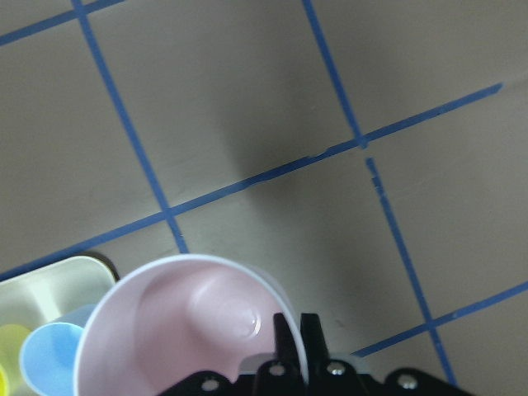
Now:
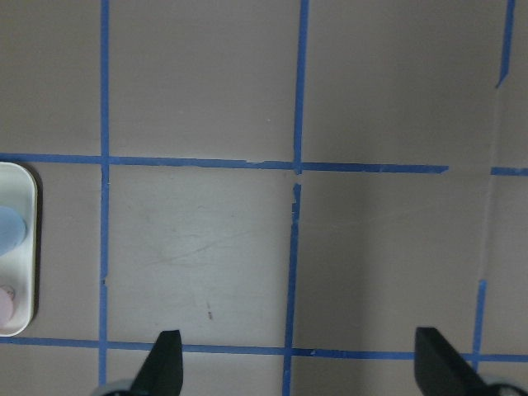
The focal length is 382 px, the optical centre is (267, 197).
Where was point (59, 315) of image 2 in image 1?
hidden
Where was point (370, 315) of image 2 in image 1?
out of view
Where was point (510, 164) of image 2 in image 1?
out of view
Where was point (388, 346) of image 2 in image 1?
out of view
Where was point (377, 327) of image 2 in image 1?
out of view
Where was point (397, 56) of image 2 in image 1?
out of view
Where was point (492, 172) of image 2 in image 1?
out of view
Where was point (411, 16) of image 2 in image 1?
out of view
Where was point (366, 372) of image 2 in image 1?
out of view
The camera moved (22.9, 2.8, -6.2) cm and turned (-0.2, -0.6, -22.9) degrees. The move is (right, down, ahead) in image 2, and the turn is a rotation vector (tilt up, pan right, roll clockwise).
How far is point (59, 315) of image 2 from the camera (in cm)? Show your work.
In image 1: hidden, so can't triangulate
Depth by eye ~ 50.3 cm
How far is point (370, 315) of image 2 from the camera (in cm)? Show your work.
In image 1: out of view, so can't triangulate
Depth by eye ~ 49.8 cm
